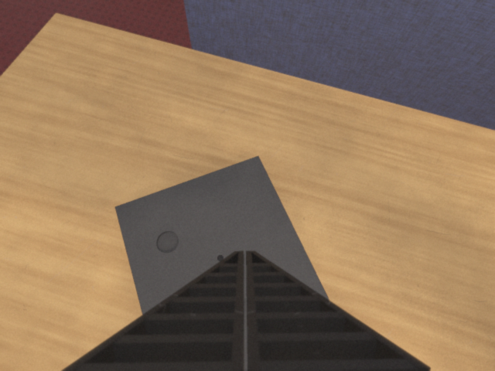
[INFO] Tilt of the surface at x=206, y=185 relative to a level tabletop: 0 degrees
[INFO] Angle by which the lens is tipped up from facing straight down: 22 degrees
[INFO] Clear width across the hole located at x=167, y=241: 1.5 cm
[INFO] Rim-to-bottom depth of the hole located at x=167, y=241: 0.3 cm
